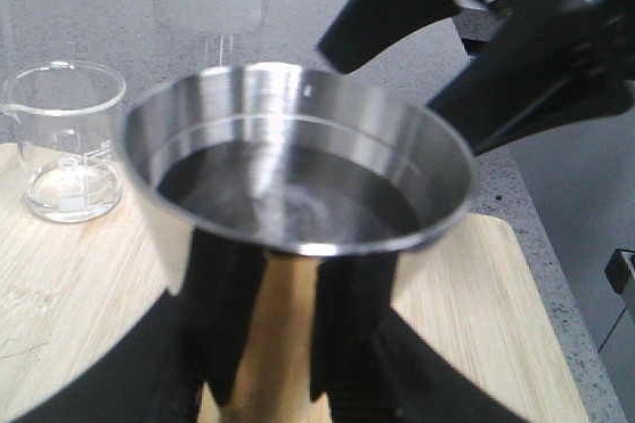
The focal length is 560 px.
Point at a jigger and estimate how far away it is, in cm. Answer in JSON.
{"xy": [286, 178], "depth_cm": 10.0}
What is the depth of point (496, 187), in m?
0.358
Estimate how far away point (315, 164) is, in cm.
10.0
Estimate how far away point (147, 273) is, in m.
0.241
